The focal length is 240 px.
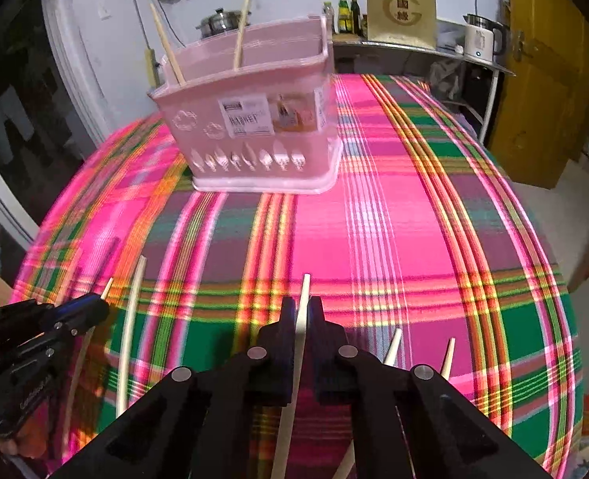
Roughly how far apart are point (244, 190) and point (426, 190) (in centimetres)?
16.2

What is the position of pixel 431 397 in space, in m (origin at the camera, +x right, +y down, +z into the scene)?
(0.039, 0.045, 0.050)

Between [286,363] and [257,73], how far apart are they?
0.157 metres

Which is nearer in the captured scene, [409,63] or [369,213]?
[369,213]

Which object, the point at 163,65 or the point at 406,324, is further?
the point at 163,65

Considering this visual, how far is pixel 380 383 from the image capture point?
0.059 metres

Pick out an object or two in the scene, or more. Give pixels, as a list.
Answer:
- white kettle (480, 35)
- yellow door (545, 77)
- cardboard box (403, 14)

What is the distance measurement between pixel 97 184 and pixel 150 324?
13.08 inches

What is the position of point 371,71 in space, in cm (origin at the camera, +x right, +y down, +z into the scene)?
(42.2, -93.4, 106.2)

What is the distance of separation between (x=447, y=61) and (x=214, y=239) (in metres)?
1.436

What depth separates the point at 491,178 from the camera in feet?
0.591

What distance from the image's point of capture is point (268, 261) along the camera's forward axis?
165 millimetres

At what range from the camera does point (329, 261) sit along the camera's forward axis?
158 mm

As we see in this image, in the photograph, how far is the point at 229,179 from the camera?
0.712ft

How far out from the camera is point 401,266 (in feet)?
0.481

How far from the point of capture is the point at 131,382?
121 millimetres

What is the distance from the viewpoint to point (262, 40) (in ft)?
0.571

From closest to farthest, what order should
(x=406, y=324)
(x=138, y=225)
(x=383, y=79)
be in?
1. (x=406, y=324)
2. (x=138, y=225)
3. (x=383, y=79)
